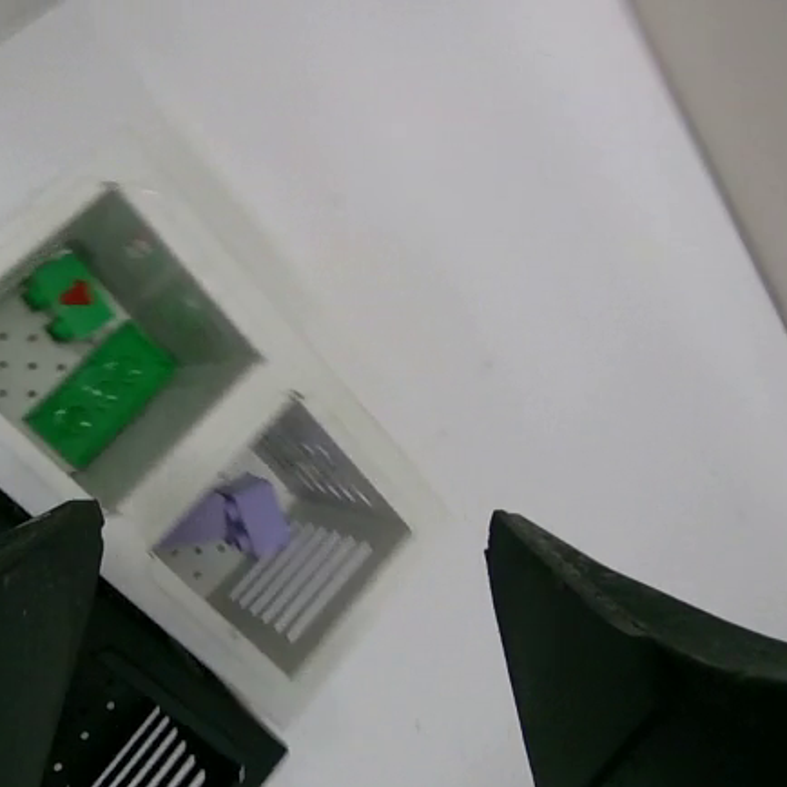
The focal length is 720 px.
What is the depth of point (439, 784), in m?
0.457
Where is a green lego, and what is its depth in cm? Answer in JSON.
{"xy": [62, 289], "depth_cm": 27.5}
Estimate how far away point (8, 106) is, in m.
0.322
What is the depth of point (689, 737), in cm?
6.7
